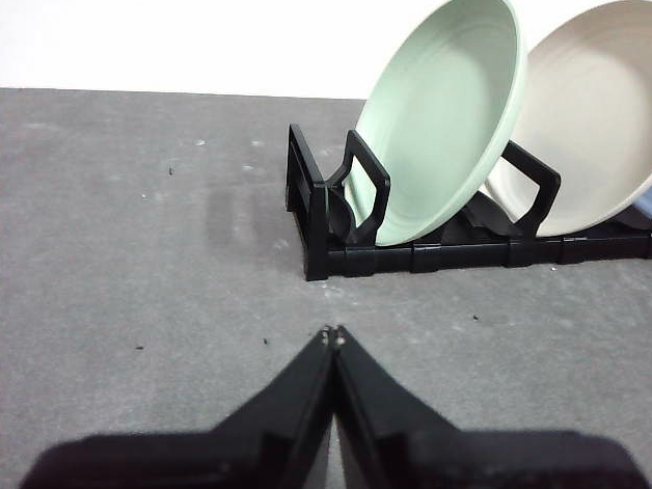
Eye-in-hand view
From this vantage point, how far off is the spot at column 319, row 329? 0.303m or so.
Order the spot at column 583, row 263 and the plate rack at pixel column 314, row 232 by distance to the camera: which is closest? the plate rack at pixel column 314, row 232
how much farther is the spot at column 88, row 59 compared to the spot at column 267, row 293 By about 0.312m.
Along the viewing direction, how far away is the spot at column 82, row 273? It's about 0.328m away.
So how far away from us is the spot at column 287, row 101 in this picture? Estimated at 0.701m.
